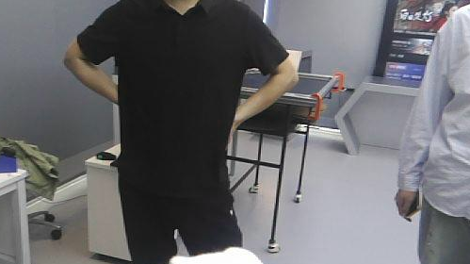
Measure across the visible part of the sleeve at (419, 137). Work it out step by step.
Actual size ≈ 40.9 cm
Edge pixels: (402, 188), (449, 53)
Size in the image = √((449 - 402)² + (188 - 53)²) = 143 px
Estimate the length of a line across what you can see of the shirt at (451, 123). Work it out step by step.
Actual size ≈ 54.7 cm
Edge pixels: (451, 18), (451, 215)
Size in the image = 215 - 18 = 197 px
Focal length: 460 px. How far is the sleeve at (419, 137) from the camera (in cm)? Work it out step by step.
Distance = focal length × actual size / size in the image = 460 × 40.9 / 143 = 131.6 cm
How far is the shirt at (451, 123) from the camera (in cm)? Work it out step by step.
Distance = focal length × actual size / size in the image = 460 × 54.7 / 197 = 127.7 cm
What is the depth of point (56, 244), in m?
2.809
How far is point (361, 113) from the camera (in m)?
4.553
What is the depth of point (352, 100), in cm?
428.8
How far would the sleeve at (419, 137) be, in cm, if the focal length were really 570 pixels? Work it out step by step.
Distance = focal length × actual size / size in the image = 570 × 40.9 / 143 = 163.0 cm
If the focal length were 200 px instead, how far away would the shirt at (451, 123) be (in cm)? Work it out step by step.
Distance = focal length × actual size / size in the image = 200 × 54.7 / 197 = 55.5 cm
